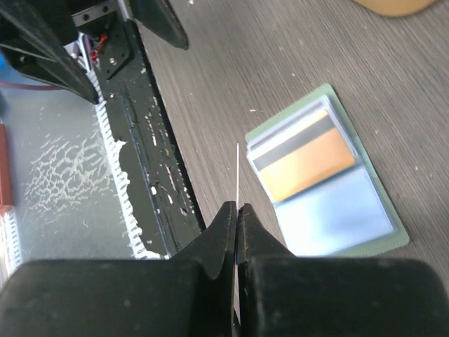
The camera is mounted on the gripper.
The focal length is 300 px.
Before I go further, how long is the gold credit card at (304, 154)?
(1) 0.043 meters (2) 0.087 meters (3) 0.123 meters (4) 0.061 meters
Answer:
(2) 0.087 meters
Tell me how wide the gold credit card at (304, 154) is.
(1) 0.126 meters (2) 0.058 meters
Answer:
(2) 0.058 meters
At what distance from the camera does the gold credit card at (304, 154) appear?
(1) 0.486 meters (2) 0.279 meters
Answer:
(2) 0.279 meters
